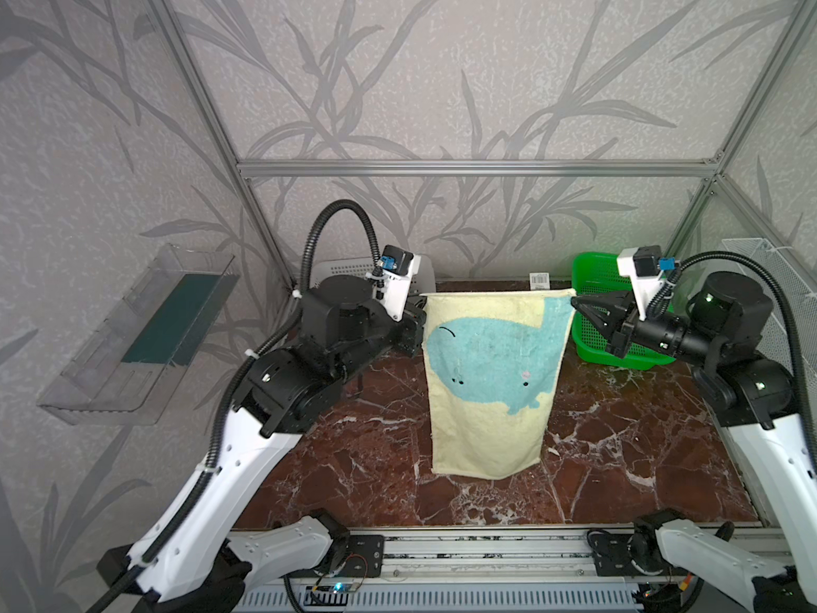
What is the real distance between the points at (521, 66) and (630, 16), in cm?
21.8
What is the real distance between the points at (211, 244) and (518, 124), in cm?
77.4
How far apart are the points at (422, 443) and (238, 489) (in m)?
0.553
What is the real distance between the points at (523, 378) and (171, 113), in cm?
86.2
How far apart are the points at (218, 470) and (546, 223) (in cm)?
99.3
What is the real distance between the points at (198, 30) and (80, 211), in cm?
44.0
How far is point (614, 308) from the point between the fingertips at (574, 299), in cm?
7.2
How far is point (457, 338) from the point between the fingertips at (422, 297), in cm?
9.1
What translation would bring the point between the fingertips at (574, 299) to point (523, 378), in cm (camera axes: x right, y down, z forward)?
-6.7, 13.3, 6.5
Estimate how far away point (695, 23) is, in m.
0.760
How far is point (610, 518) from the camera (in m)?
0.804
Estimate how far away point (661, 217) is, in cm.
111.5
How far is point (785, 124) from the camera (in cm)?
80.4
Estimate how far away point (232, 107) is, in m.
0.868
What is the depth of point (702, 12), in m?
0.743
